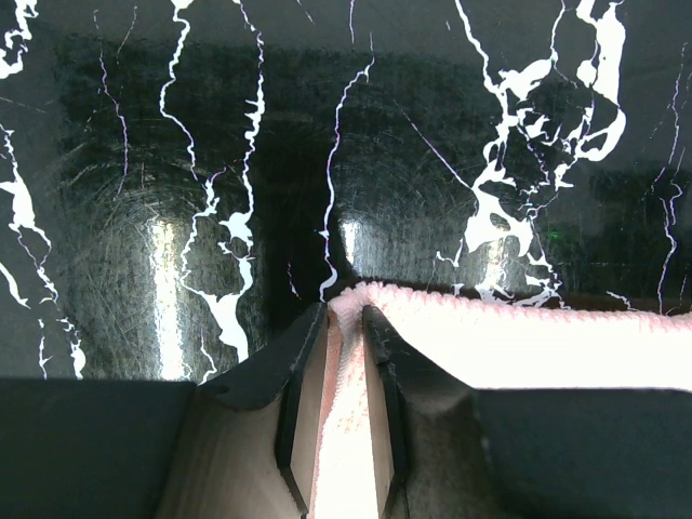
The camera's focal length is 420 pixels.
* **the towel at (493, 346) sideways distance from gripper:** 5.8 cm to the right
